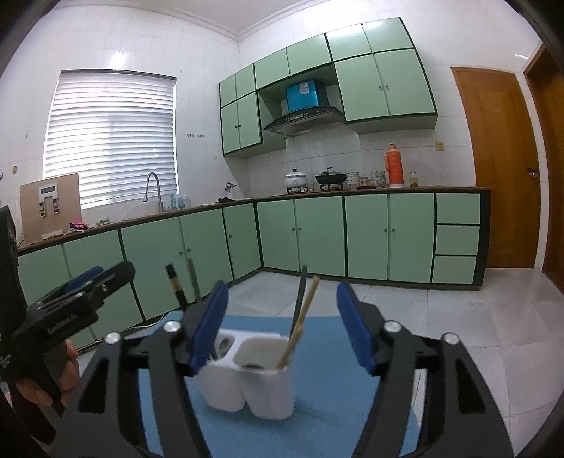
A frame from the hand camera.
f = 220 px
**Question:** In this image, which is closer: the spot at (450,306) or the spot at (188,122)?
**Answer:** That's the spot at (450,306).

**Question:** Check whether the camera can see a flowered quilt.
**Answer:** nope

**Question:** depth from camera for the spot at (359,131)
Report lengths in m. A rough figure will do.
**Answer:** About 1.8 metres.

